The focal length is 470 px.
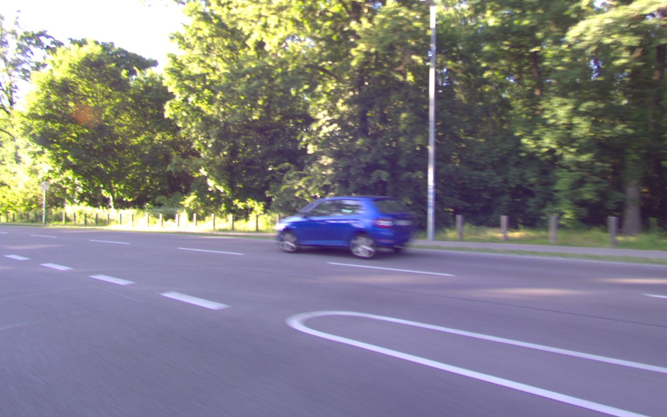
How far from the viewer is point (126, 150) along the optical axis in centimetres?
3487

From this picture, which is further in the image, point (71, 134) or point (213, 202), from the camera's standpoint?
point (71, 134)

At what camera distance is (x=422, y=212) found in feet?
32.6

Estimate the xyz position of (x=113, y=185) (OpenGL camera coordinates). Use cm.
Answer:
(-1645, 168, -3526)

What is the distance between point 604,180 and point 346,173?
1010 cm

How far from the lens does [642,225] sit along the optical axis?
16978mm

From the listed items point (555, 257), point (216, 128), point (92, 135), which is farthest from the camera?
point (92, 135)

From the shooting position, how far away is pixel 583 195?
16613 millimetres

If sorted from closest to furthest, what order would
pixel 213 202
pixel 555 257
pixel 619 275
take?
pixel 619 275 < pixel 555 257 < pixel 213 202

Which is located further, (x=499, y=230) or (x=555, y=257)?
(x=499, y=230)

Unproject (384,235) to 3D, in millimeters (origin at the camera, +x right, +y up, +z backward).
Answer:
(1156, -584, -10450)

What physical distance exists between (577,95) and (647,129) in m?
2.78

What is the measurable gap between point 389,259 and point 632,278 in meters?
4.64

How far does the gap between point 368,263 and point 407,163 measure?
9.75 m

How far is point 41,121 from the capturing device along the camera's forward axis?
31.6 metres

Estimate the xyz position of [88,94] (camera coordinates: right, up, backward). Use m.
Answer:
(-18.55, 8.44, -35.56)

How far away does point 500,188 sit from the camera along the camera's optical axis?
19398 mm

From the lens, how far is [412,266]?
957cm

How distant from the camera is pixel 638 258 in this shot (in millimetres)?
9953

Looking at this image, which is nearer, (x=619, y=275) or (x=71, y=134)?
(x=619, y=275)

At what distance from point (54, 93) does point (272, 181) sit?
52.7 feet

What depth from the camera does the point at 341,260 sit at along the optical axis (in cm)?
1055

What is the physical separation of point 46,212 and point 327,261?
42423 millimetres
